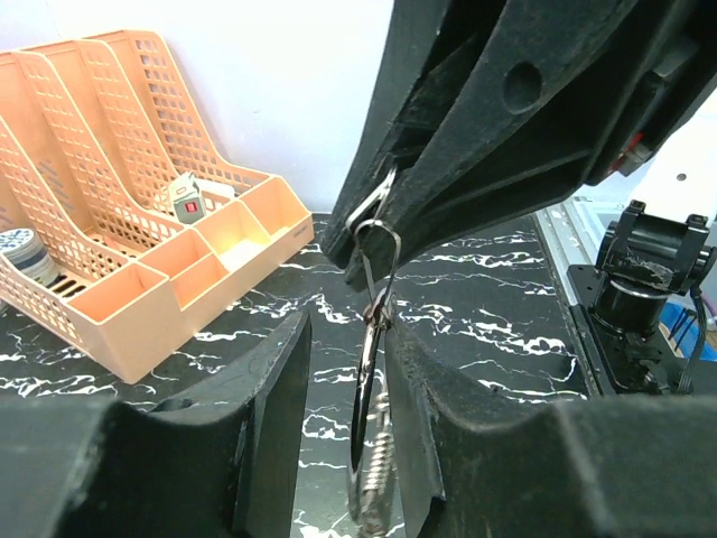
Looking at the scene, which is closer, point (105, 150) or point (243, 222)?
point (243, 222)

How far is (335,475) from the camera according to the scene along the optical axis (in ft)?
1.203

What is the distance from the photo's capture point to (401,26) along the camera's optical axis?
0.331 ft

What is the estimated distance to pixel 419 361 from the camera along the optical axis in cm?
10.1

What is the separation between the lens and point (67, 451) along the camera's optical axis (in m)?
0.032

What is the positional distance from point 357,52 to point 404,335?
1.942ft

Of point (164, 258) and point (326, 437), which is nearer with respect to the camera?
point (326, 437)

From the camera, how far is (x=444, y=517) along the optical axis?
64 mm

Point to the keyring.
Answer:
(369, 370)

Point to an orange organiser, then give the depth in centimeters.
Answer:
[123,325], 42.6 centimeters

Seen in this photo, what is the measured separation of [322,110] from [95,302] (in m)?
0.417

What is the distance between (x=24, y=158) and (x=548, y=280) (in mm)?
646

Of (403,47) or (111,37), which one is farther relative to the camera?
(111,37)

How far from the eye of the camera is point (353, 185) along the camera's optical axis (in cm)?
12.4

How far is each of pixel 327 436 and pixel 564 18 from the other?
1.245ft

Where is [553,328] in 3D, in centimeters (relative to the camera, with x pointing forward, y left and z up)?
(48.9, -22.8, -6.3)

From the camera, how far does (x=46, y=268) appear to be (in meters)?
0.585

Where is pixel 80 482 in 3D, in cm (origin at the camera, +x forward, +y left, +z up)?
(3.1, 2.0, -1.5)

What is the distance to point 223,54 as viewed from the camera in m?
0.643
